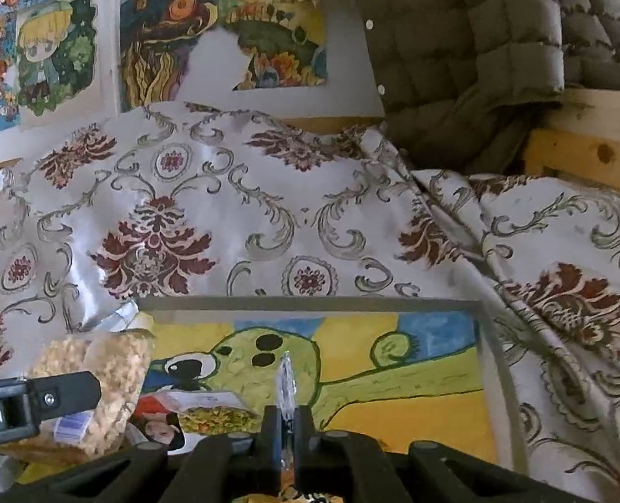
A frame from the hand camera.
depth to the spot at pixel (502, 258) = 40.8 cm
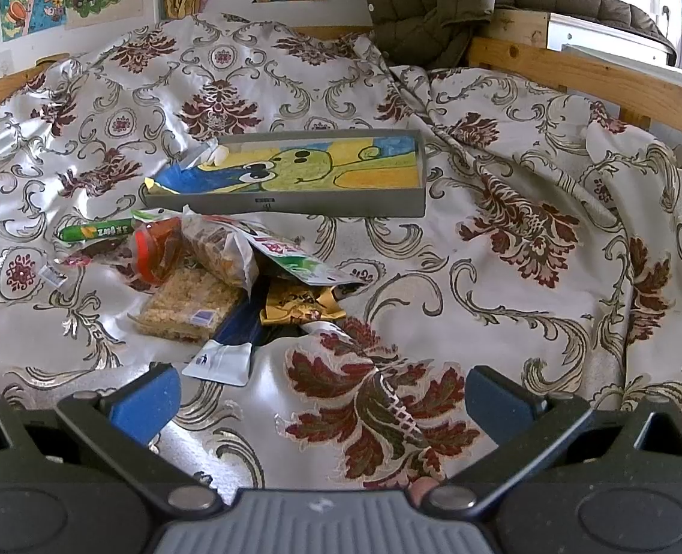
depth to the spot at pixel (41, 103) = 74.3 cm
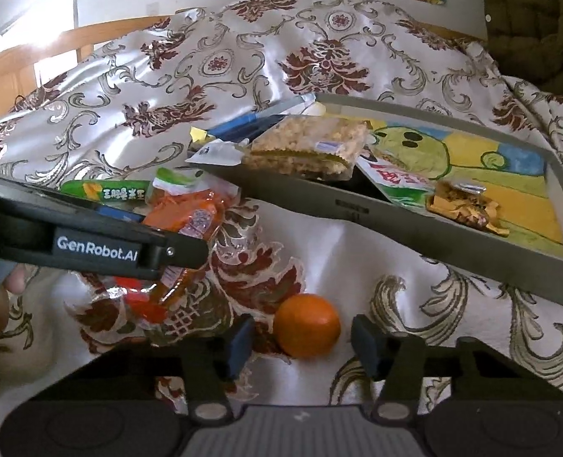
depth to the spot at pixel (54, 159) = 25.2 cm
